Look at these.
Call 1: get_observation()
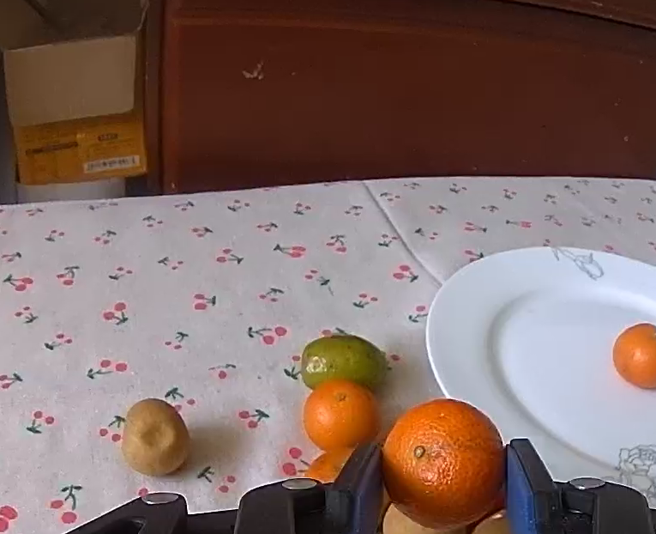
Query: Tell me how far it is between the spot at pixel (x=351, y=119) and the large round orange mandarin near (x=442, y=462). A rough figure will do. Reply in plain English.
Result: 35 centimetres
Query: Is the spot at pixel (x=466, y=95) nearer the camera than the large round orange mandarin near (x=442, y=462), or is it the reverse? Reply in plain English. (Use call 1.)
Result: The large round orange mandarin near (x=442, y=462).
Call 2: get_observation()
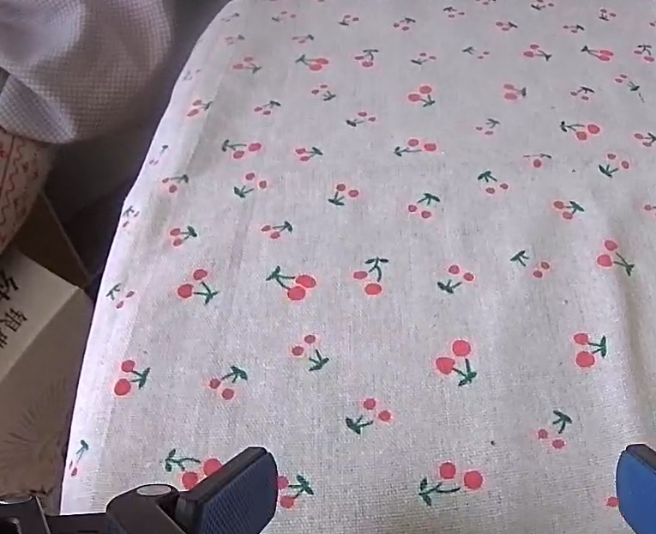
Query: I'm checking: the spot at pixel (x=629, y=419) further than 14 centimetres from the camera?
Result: yes
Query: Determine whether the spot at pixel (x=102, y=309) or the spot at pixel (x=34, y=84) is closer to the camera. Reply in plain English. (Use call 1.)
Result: That would be the spot at pixel (x=102, y=309).
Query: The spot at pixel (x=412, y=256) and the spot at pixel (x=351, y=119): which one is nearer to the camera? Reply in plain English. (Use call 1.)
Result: Looks like the spot at pixel (x=412, y=256).
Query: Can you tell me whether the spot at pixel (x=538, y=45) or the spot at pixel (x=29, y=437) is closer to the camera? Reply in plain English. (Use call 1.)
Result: The spot at pixel (x=29, y=437) is nearer the lens.
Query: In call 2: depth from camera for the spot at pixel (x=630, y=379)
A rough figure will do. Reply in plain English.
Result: It's 19 centimetres away.
